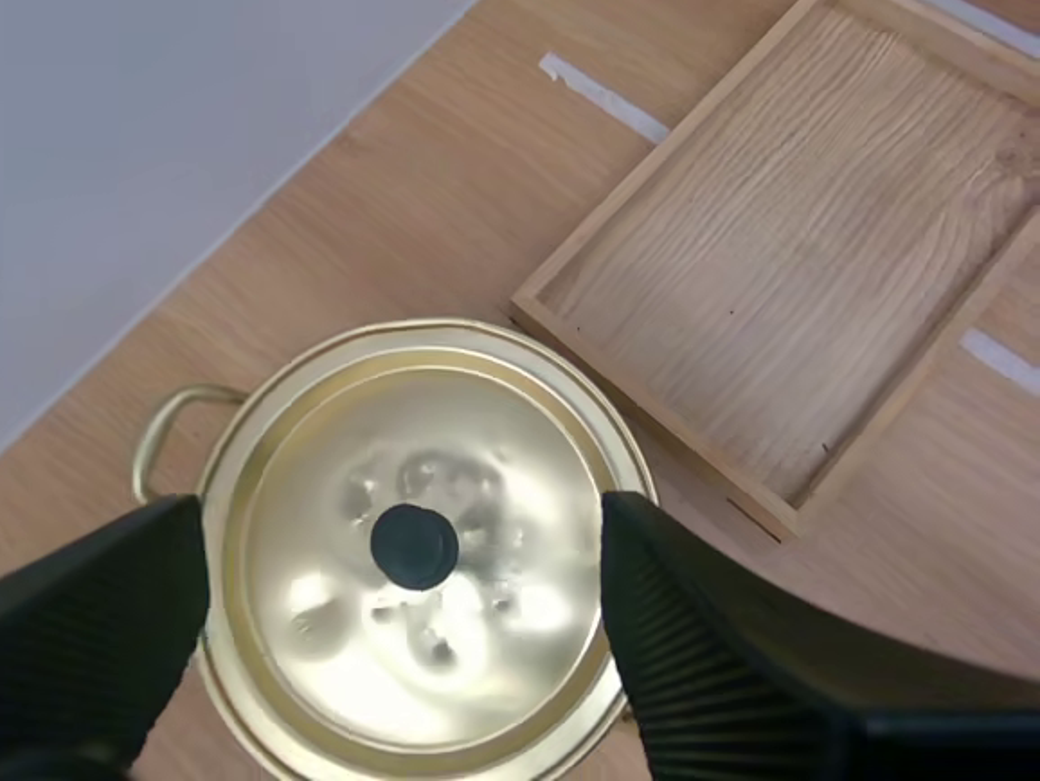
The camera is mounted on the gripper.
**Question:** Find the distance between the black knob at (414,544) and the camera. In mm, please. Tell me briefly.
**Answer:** The black knob at (414,544) lies at roughly 220 mm from the camera.

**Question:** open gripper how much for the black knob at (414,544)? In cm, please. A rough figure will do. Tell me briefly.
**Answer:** Width-wise, the black knob at (414,544) comes in at 3 cm.

